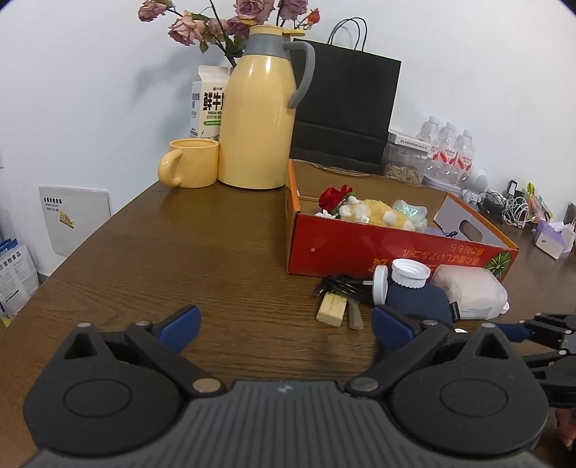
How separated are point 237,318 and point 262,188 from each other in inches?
12.17

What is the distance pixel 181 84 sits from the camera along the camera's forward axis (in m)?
0.603

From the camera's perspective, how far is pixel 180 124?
659 mm

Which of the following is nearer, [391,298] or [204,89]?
[391,298]

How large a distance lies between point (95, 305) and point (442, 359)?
0.836 feet

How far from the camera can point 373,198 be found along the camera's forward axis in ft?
1.535

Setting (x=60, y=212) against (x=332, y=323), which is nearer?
(x=332, y=323)

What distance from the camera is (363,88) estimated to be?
511mm

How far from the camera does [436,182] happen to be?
58.4cm

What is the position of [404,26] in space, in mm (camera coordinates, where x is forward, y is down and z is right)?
(498, -578, 316)

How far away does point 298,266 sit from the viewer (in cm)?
27.3

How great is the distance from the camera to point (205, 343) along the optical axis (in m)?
0.189

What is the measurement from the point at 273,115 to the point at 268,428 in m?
0.454

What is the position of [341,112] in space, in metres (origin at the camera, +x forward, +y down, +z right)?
(0.543, -0.285, 0.121)

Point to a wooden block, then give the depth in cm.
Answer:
[333,308], 22.7 cm

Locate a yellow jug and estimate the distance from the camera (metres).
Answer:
(257, 119), 0.421 metres

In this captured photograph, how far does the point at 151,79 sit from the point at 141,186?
0.335 metres

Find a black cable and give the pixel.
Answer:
(338,284)

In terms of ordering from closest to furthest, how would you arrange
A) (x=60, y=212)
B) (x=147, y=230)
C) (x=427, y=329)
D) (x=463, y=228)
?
(x=427, y=329), (x=147, y=230), (x=463, y=228), (x=60, y=212)

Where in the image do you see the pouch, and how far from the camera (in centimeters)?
[418, 301], 22.1 centimeters

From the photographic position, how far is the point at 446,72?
0.550 meters
